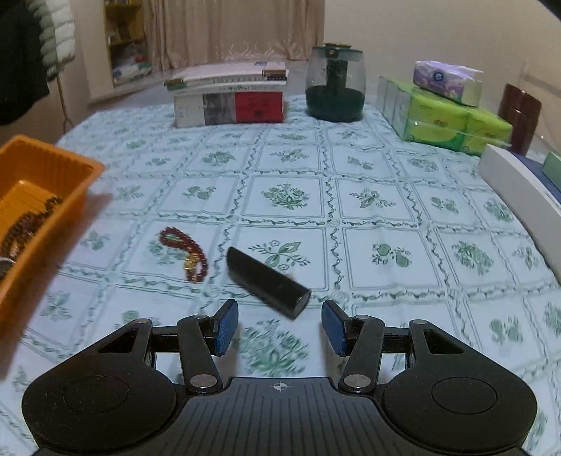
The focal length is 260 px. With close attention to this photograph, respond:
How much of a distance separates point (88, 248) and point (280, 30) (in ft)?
6.63

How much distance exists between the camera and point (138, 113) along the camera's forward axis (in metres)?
0.59

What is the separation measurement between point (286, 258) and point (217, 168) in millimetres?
178

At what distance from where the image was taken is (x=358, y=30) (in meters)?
0.92

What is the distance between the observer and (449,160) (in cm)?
35.1

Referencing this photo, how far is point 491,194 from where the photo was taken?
11.27 inches

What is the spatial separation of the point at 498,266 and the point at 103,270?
393 mm

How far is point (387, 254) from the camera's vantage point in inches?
8.58

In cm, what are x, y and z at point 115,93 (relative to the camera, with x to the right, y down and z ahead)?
(-101.6, -91.8, 118.3)

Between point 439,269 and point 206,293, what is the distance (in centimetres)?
20.0

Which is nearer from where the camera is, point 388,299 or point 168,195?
point 388,299

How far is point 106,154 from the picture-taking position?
39.9 centimetres

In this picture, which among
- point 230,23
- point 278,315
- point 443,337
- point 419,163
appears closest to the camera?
point 443,337

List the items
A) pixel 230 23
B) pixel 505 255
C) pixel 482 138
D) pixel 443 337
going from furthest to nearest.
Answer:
1. pixel 230 23
2. pixel 482 138
3. pixel 505 255
4. pixel 443 337

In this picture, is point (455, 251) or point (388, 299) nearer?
point (388, 299)

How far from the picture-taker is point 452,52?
2.886 ft

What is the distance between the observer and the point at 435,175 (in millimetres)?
315

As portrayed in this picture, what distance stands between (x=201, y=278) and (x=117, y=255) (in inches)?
3.86

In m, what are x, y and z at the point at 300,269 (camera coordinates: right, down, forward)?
(0.017, 0.022, 0.212)

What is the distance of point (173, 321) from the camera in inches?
6.90

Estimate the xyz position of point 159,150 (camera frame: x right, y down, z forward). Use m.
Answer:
(-0.203, -0.155, 0.390)

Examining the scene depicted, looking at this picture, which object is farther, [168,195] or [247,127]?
[247,127]

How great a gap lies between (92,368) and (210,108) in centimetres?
50.5
